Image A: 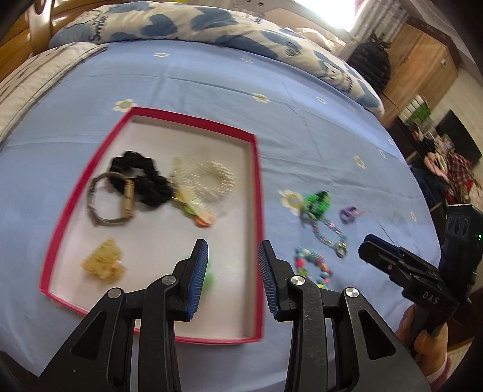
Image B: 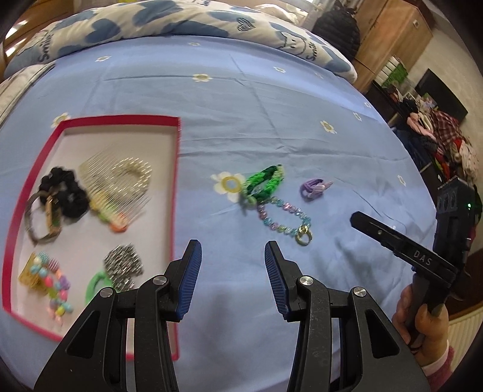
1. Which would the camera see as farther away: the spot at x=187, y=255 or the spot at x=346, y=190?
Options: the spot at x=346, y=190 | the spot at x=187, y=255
the spot at x=346, y=190
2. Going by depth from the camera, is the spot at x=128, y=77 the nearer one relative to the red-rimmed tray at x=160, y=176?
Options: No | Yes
No
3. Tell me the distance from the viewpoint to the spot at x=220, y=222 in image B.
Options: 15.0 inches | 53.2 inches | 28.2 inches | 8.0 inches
8.0 inches
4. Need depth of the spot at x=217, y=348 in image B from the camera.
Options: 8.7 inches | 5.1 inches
5.1 inches
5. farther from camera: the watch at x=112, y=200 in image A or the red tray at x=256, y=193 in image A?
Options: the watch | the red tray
the red tray
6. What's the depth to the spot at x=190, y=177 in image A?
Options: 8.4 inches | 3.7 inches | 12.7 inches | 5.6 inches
8.4 inches
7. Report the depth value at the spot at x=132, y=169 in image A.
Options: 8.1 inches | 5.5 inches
8.1 inches
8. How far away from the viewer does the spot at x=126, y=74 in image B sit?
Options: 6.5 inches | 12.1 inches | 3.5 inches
12.1 inches
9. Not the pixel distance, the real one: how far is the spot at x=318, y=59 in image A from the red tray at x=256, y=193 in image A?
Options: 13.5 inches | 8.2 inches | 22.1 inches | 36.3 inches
36.3 inches
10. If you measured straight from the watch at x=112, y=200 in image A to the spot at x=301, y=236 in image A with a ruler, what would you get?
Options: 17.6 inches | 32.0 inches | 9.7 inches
9.7 inches
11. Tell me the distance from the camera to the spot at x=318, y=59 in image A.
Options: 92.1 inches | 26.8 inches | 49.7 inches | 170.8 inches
26.8 inches
